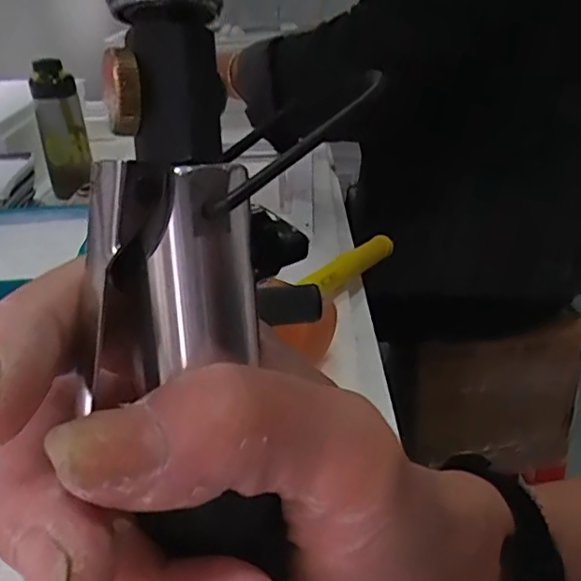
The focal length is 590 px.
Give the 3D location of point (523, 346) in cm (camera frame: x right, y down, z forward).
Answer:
(36.6, 8.8, 93.1)

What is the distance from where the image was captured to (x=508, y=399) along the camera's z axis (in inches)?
38.69

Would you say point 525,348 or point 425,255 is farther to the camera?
point 425,255

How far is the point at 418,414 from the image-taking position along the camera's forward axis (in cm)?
102.2

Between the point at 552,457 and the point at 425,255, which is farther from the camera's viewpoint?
the point at 425,255

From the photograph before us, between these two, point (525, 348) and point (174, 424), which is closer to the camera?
point (174, 424)

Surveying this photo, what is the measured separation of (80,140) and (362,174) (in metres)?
0.491

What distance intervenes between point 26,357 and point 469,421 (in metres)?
0.991

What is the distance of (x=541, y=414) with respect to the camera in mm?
1003

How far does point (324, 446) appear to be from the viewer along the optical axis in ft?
0.390

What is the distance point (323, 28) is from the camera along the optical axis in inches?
29.99

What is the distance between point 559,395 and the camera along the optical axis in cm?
99.1

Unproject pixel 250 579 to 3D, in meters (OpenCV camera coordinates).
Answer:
(-0.008, 0.059, 0.122)

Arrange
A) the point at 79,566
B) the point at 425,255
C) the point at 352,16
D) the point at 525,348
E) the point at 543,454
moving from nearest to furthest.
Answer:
the point at 79,566 < the point at 352,16 < the point at 525,348 < the point at 543,454 < the point at 425,255

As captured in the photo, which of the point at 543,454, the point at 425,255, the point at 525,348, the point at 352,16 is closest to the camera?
the point at 352,16

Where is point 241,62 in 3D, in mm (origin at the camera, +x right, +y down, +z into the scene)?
(-65, -301, 781)

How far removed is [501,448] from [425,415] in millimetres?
152

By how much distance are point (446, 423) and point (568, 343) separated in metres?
0.238

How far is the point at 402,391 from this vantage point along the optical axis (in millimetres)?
1011

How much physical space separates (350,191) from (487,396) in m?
0.437

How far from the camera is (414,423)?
1.036 metres

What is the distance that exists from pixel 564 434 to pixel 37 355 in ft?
3.532

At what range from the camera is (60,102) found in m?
0.988
